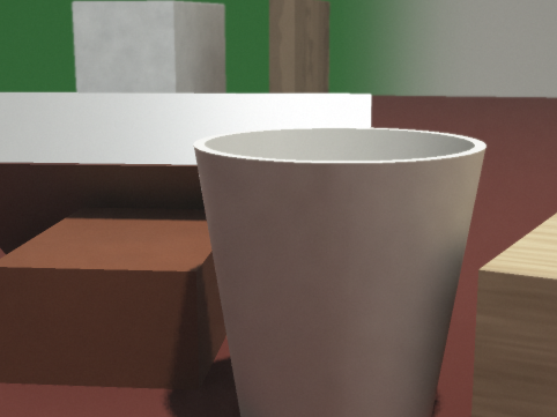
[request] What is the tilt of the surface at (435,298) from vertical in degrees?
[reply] approximately 8 deg
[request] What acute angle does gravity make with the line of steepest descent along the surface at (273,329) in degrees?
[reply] approximately 8 deg
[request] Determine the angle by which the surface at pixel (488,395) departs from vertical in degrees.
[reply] approximately 0 deg
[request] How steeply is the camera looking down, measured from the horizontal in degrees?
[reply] approximately 11 deg
